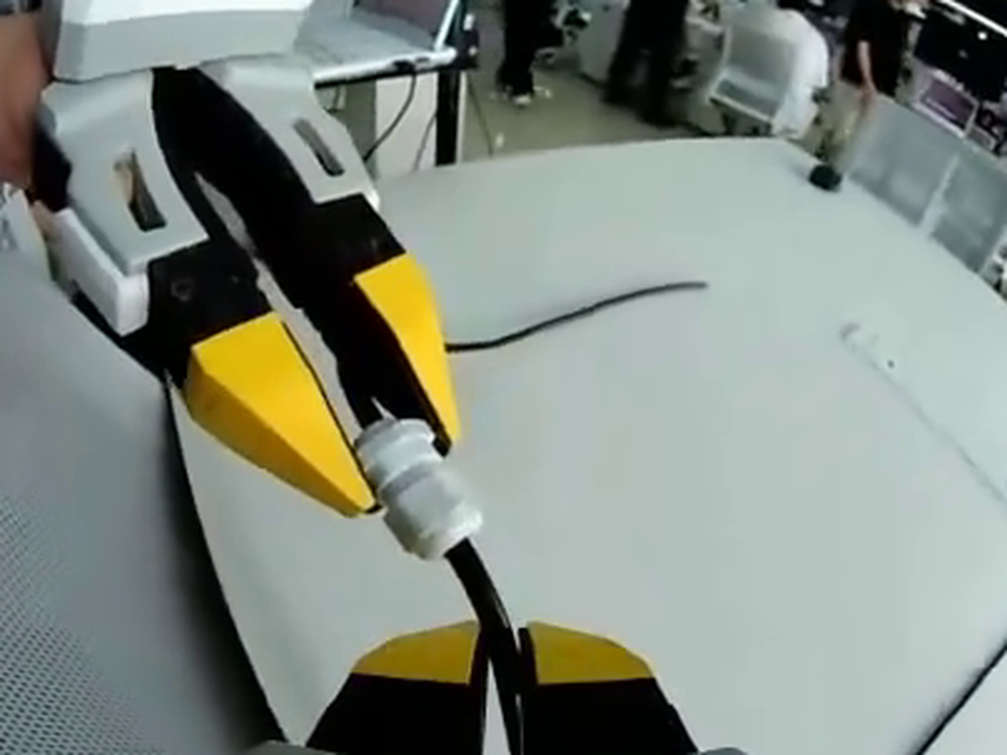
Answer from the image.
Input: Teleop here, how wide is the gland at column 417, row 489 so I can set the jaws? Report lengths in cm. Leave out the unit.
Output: 1.8
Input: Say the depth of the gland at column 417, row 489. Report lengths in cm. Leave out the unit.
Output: 11.0
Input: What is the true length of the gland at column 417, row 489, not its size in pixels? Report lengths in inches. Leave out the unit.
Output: 1.3
